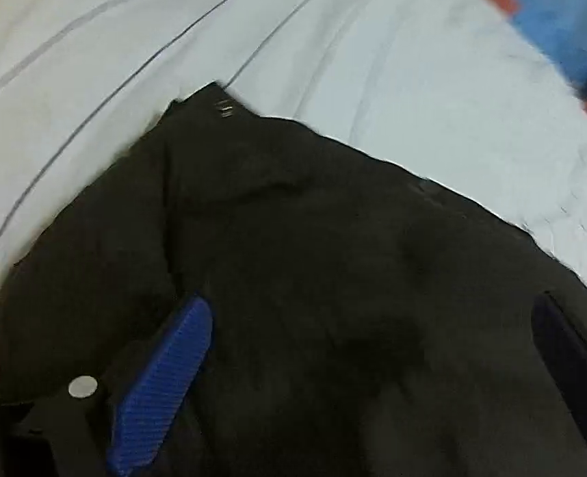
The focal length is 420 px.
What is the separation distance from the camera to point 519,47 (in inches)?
31.01

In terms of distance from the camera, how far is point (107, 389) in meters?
0.079

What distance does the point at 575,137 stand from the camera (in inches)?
29.47

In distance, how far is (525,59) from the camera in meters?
0.774

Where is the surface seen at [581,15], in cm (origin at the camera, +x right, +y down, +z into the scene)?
(72.1, -56.1, 78.9)

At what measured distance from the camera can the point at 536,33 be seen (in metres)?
0.859

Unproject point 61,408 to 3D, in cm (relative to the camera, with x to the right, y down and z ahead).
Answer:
(-4.6, 3.4, 7.0)

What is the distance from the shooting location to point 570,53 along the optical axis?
880mm

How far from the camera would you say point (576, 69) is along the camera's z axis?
0.913 m

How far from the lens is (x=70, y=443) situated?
0.199 ft

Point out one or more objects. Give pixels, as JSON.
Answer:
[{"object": "metal snap", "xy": [224, 111]}, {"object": "bed", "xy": [28, 14]}, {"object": "black trousers", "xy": [356, 274]}]
